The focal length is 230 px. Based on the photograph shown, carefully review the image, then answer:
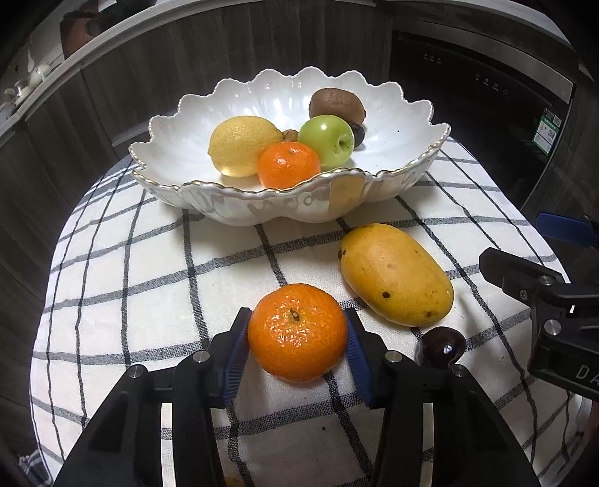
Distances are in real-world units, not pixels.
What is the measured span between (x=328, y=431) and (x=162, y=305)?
12.7cm

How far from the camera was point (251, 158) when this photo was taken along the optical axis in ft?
0.525

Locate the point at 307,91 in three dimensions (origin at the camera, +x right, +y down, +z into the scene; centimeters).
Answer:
(1.4, -21.7, 25.0)

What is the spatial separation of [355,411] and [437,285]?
77 millimetres

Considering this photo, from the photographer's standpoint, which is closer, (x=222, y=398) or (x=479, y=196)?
(x=222, y=398)

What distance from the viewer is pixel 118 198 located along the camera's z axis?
0.692 feet

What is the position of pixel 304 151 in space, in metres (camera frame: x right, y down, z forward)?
(0.005, -0.073, 0.150)

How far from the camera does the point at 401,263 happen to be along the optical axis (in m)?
0.106

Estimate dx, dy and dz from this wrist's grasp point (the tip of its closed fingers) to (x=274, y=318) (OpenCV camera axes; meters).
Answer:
(-0.009, -0.009, -0.040)

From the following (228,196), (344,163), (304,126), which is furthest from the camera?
(344,163)

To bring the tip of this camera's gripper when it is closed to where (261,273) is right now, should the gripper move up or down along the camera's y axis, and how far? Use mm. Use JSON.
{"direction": "up", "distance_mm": 23}

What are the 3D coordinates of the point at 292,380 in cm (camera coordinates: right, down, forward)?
(-0.2, 5.5, 9.1)

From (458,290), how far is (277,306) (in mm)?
122

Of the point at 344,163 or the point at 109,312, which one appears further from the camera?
the point at 344,163

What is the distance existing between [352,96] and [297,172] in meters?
0.138

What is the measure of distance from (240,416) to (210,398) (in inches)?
1.96

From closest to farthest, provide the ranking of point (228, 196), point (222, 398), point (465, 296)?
point (222, 398)
point (228, 196)
point (465, 296)

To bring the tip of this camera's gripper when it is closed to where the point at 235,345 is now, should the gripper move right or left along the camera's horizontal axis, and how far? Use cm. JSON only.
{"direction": "left", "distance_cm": 2.4}

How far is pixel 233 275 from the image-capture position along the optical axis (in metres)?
0.146

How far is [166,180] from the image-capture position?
15.3 centimetres

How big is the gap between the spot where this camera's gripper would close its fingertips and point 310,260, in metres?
0.038

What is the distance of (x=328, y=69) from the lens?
1.798 feet

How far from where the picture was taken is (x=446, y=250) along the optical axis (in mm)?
147

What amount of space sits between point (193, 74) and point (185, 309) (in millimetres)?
694

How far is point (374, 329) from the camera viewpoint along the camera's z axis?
12.0 centimetres

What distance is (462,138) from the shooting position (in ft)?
1.315

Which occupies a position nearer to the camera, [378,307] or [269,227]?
[378,307]
